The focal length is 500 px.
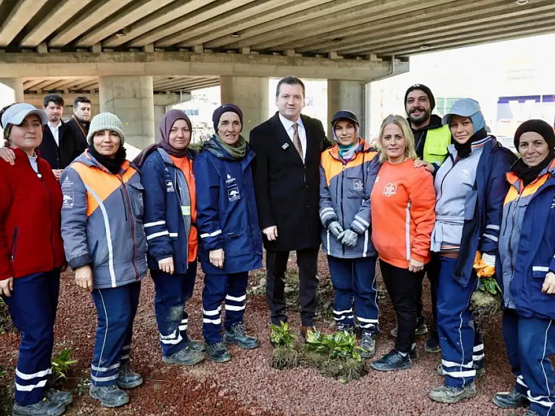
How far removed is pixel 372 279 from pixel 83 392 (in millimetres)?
2352

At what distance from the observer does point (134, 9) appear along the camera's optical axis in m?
11.8

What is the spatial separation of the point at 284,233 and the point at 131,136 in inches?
635

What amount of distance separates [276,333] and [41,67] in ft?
52.4

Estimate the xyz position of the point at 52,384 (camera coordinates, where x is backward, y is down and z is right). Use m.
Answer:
(-3.49, 1.25, -1.59)

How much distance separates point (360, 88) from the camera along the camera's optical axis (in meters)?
23.5

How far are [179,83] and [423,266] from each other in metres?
31.5

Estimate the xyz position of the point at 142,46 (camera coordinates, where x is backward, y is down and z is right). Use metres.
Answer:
(-17.67, -5.74, -4.80)

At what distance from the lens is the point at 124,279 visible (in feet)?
10.7

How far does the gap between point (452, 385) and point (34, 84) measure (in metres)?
32.6

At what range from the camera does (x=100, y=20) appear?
41.5 ft

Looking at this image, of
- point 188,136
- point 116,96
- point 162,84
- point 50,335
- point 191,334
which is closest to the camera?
point 50,335

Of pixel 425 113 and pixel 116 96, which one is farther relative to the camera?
pixel 116 96

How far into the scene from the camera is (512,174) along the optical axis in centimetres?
318

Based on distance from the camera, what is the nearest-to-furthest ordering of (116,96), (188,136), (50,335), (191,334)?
1. (50,335)
2. (188,136)
3. (191,334)
4. (116,96)

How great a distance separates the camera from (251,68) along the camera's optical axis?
1943cm

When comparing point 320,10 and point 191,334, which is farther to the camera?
point 320,10

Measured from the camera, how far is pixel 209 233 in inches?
152

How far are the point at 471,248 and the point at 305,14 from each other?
11.3m

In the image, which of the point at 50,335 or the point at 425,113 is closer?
the point at 50,335

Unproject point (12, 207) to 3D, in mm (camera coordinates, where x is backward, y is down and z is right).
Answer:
(-2952, -4, -1588)

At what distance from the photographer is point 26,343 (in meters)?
3.10

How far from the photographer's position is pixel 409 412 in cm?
333
